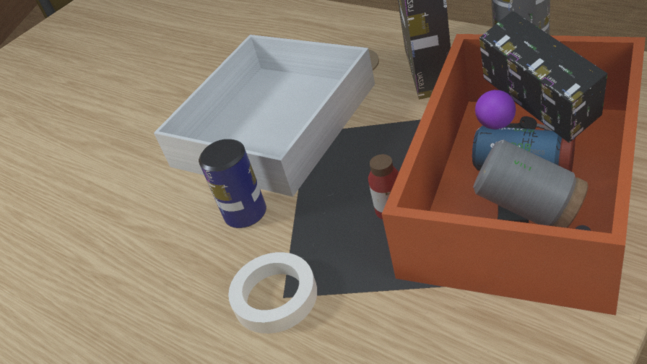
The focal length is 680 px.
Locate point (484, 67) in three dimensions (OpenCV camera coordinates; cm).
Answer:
(22.4, -16.0, 95.3)

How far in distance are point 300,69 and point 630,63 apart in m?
0.558

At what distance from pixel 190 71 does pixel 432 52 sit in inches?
20.39

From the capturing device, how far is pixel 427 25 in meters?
1.040

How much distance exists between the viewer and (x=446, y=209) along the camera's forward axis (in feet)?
3.074

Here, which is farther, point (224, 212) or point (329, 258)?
point (224, 212)

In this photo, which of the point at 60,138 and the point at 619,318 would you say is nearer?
the point at 619,318

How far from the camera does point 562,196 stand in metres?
0.786

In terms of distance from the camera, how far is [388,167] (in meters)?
0.893

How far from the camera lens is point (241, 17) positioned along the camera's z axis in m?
1.472

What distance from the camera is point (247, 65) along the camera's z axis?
1.260 meters

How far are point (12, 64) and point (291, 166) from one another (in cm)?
87.6

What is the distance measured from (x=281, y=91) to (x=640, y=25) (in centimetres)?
194.5

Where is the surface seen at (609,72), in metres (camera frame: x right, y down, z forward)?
(0.407, -0.156, 0.971)

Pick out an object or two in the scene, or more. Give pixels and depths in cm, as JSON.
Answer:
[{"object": "ball", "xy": [495, 110], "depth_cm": 90.5}, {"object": "can", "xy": [232, 183], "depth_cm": 93.4}, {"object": "jar", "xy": [530, 185], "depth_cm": 79.1}]

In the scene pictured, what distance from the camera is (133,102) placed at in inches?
51.60

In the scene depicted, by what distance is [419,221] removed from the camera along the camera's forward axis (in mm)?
777

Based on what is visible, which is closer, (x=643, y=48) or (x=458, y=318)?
(x=458, y=318)
